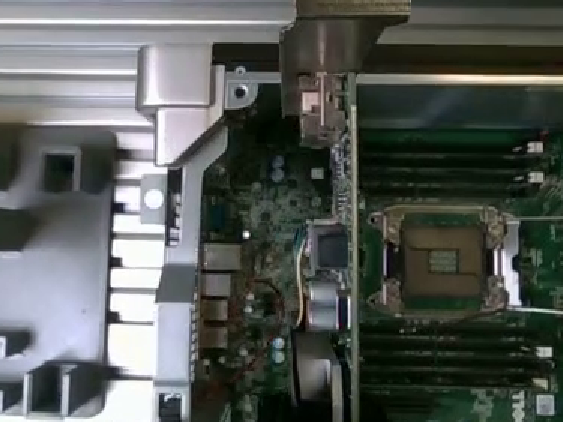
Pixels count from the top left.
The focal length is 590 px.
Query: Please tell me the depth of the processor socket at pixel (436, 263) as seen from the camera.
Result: 16.1 in.
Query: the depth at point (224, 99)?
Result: 10.6 in.
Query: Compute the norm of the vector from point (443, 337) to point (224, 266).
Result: 6.1 in.
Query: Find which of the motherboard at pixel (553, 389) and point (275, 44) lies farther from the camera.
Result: The motherboard at pixel (553, 389).
